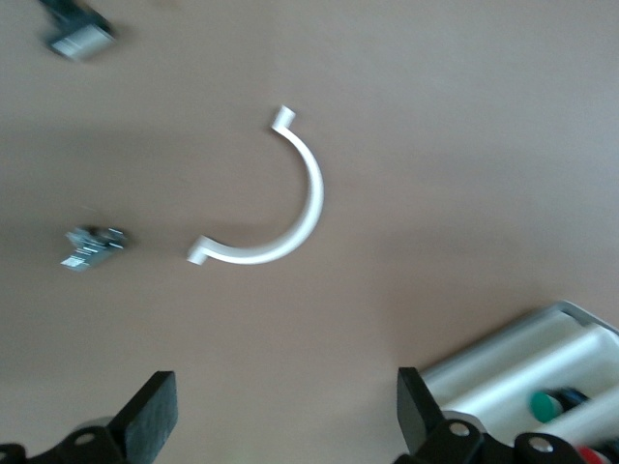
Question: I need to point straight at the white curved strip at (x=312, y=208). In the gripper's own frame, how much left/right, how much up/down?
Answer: Go 1 cm to the right and 7 cm up.

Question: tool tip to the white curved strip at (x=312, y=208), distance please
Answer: Estimated at 28 cm.

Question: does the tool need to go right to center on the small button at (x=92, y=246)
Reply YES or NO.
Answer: NO

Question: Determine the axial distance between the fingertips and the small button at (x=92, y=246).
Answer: Roughly 23 cm.

